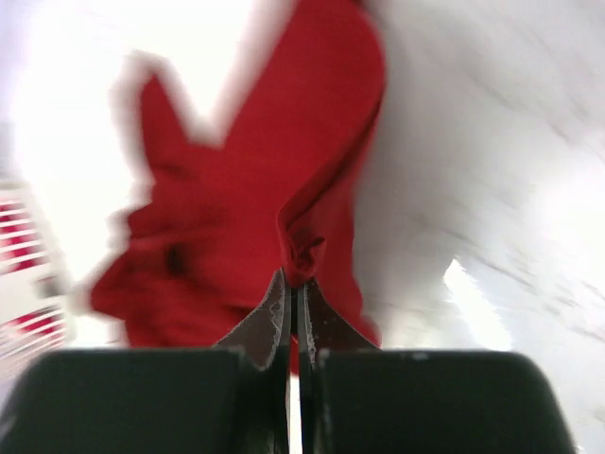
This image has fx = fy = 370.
* **depth of point [151, 180]:** 39.6 cm
* **measured depth of point [496, 230]:** 21.8 cm
* **camera-to-point [71, 142] distance:** 53.3 cm
* **farther object (point [94, 99] | point [524, 166]):** point [94, 99]
* **depth at point [65, 253]:** 64.9 cm
